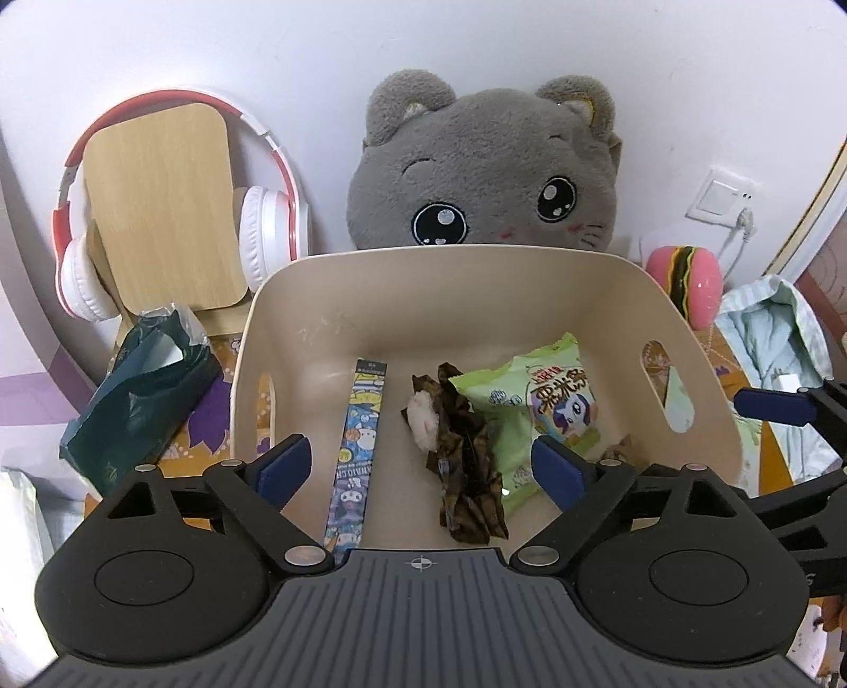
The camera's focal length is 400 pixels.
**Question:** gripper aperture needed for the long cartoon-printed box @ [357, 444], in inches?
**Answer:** 0.9 in.

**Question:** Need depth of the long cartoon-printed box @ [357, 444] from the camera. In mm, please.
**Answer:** 268 mm.

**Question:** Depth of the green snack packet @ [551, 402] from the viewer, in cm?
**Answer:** 24.8 cm.

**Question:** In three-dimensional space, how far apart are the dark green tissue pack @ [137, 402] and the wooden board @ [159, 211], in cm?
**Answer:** 15.1 cm.

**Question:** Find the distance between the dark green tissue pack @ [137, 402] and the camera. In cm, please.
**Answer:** 23.6 cm.

